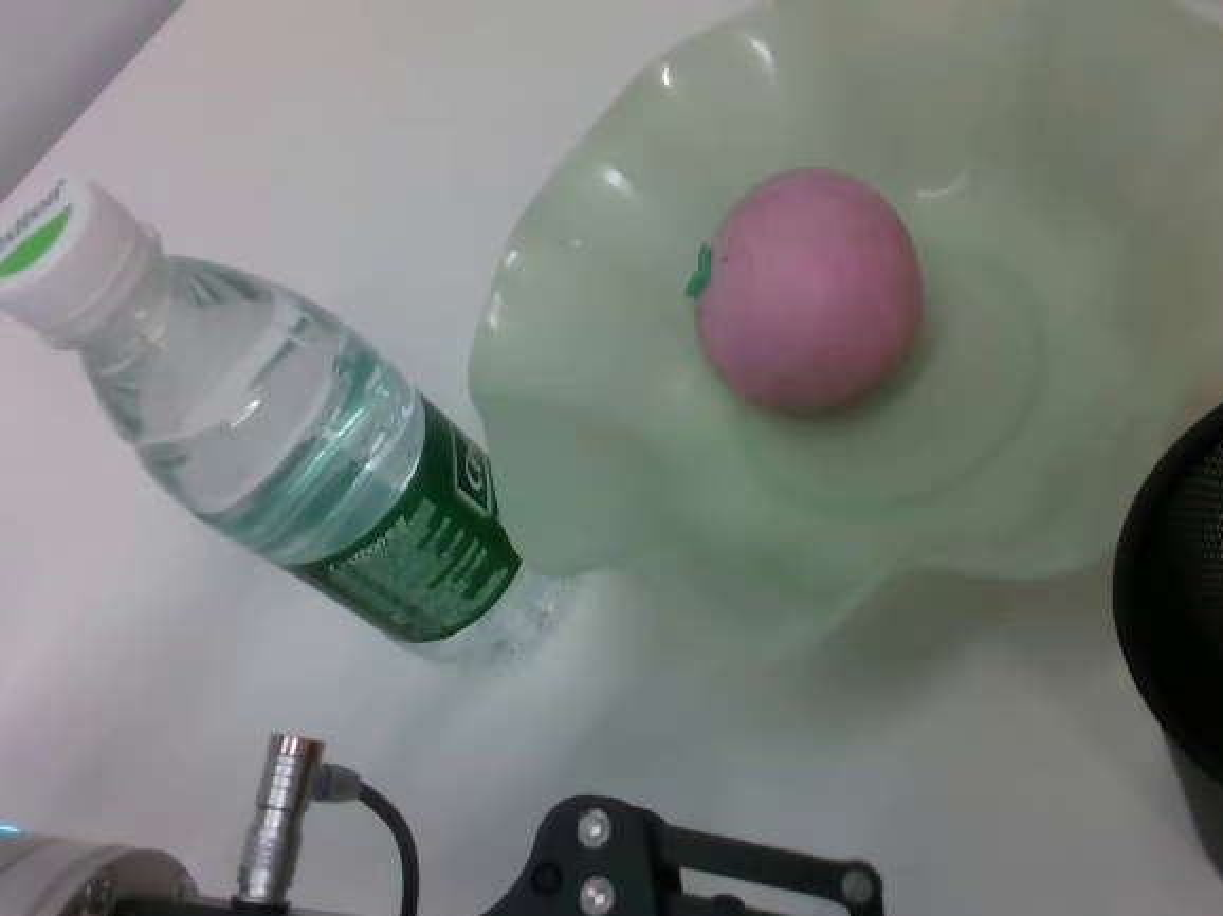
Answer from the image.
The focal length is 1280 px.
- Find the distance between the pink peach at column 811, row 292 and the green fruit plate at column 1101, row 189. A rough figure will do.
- 0.09 meters.
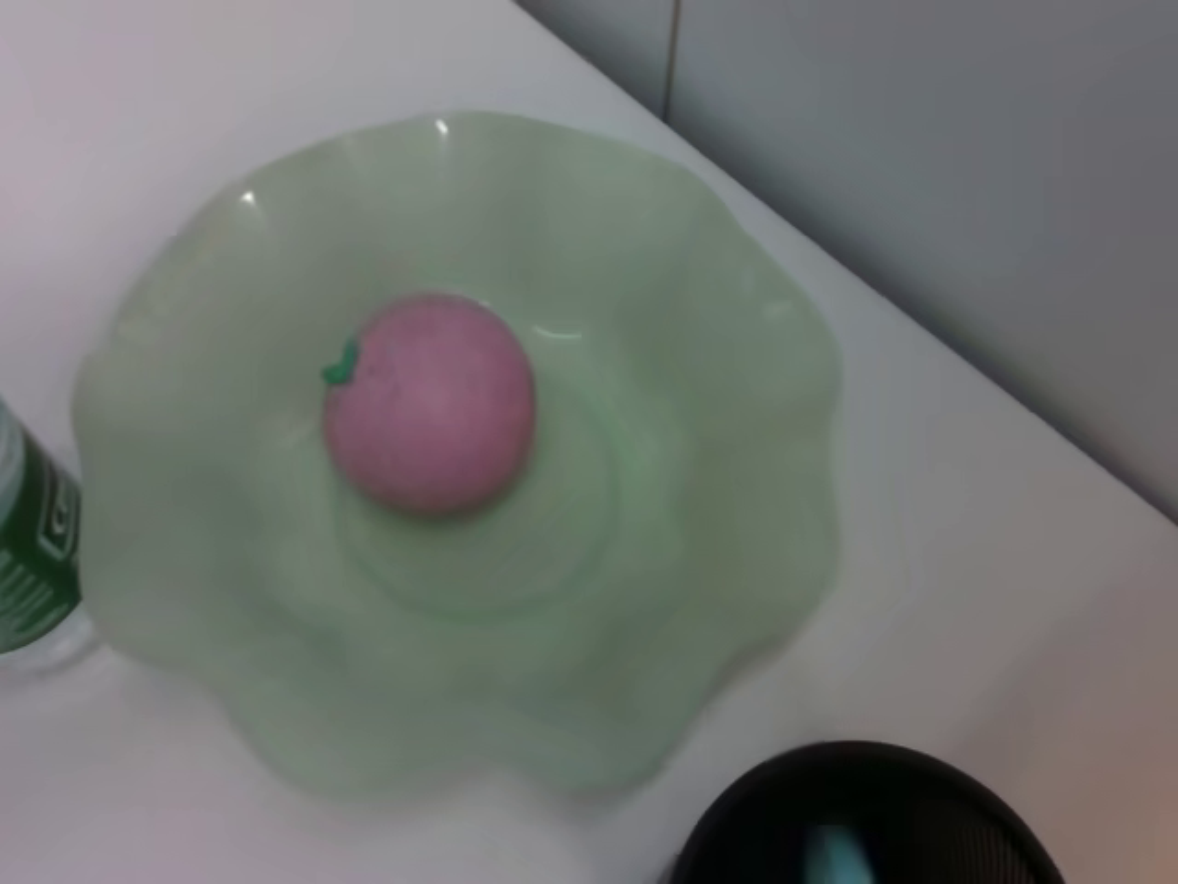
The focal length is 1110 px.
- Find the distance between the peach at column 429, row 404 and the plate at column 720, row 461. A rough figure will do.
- 0.09 meters.
